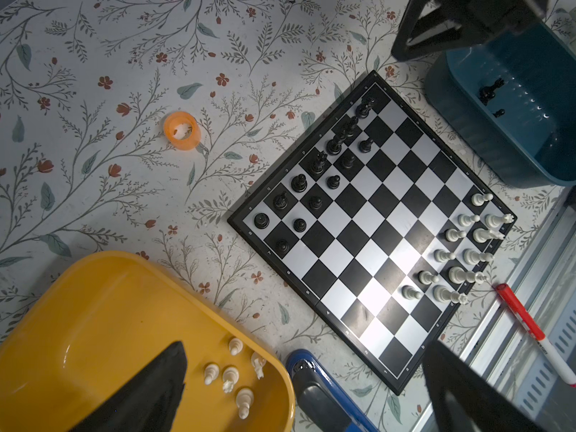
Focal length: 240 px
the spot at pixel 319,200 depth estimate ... 290 millimetres.
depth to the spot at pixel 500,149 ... 303 millimetres.
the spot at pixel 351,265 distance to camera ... 295 millimetres.
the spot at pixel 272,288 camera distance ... 301 millimetres.
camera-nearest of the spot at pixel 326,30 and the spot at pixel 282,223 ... The spot at pixel 282,223.
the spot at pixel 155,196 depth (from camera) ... 307 millimetres.
